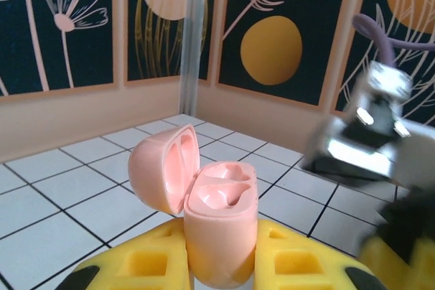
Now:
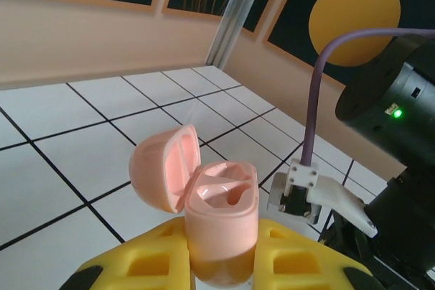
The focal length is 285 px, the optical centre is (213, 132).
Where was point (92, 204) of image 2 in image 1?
[66, 210]
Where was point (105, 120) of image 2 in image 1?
[83, 164]
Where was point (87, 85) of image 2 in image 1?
[73, 147]
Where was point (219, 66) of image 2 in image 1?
[190, 113]
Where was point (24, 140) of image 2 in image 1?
[24, 183]
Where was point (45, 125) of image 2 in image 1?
[40, 174]
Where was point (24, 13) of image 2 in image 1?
[22, 109]
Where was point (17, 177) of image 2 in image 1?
[19, 203]
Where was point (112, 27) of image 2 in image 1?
[87, 104]
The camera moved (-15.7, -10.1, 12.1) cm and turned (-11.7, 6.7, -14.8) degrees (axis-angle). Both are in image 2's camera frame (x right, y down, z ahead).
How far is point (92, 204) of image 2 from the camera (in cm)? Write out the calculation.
Match in image 1: (66, 210)
Lens distortion: small
With the camera's turn undone = (66, 210) rotated by (11.7, -6.7, 14.8) degrees = (16, 108)
Parallax in y = 108 − 204 = -96 px
Pixels from centre = 108 − 132 = -24 px
Depth = (focal length × move down − pixels from centre × move ahead) / parallax = (285 × (-10.1) − (-24) × 12.1) / (-96) = (-2878.5 − (-290.4)) / (-96) = -2588.1 / (-96) = 27.0 cm
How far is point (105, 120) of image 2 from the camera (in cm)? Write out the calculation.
Match in image 1: (83, 164)
Lens distortion: small
With the camera's turn undone = (83, 164) rotated by (11.7, -6.7, 14.8) degrees = (42, 65)
Parallax in x = 42 − 105 = -63 px
Pixels from centre = 42 − 213 = -171 px
Depth = (focal length × move right − pixels from centre × move ahead) / parallax = (285 × (-15.7) − (-171) × 12.1) / (-63) = (-4474.5 − (-2069.1)) / (-63) = -2405.4 / (-63) = 38.2 cm
